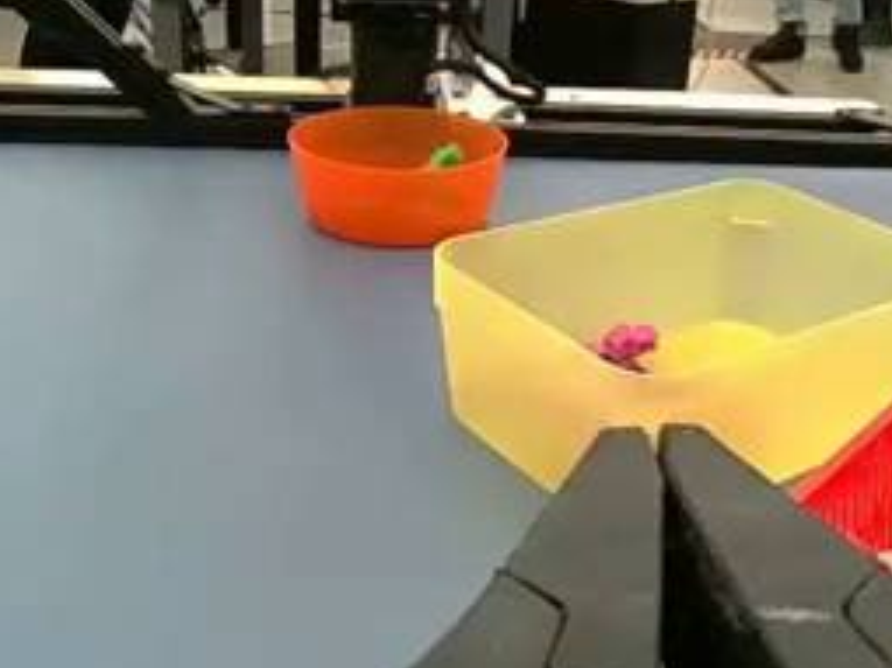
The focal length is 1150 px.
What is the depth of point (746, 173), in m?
0.741
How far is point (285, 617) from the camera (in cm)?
32.8
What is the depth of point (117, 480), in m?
0.381
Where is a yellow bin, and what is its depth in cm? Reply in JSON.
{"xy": [669, 274], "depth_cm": 50.3}
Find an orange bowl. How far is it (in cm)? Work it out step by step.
Position in the image: (383, 201)
Opposite edges: (299, 178), (498, 178)
Span in pixels = 498 − 299 = 199 px
True span ≈ 10.2 cm
Distance from the camera = focal length × true span / span in pixels = 1150 × 10.2 / 199 = 58.9 cm
